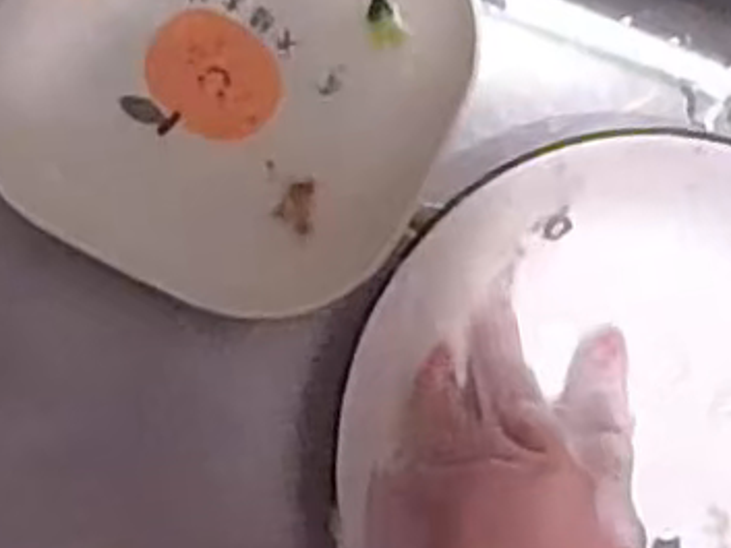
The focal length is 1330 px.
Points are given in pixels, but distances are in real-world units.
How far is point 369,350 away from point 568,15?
0.14m

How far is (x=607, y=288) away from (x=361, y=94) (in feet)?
0.34

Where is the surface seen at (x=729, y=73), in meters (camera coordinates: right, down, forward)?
(0.122, -0.067, 0.449)

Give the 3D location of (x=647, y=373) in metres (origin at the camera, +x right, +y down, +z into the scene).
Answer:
(0.092, 0.033, 0.441)

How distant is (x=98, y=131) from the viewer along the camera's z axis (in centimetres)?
41.6

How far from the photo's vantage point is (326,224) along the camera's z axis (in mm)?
427

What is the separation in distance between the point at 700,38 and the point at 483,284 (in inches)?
4.39

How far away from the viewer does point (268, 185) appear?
427 millimetres

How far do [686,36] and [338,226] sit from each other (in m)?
0.13

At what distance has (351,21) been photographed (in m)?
0.43

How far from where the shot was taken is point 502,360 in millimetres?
424

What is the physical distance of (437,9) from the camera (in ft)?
1.42

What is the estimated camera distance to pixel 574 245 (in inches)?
17.19

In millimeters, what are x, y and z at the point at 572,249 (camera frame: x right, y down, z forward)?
(67, -8, 436)

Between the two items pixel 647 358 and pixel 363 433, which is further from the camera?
pixel 647 358

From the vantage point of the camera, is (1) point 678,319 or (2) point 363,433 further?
(1) point 678,319

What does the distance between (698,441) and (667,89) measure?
0.12 m

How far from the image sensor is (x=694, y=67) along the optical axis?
0.45 meters

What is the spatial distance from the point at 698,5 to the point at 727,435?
143 millimetres

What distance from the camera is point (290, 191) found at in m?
0.43
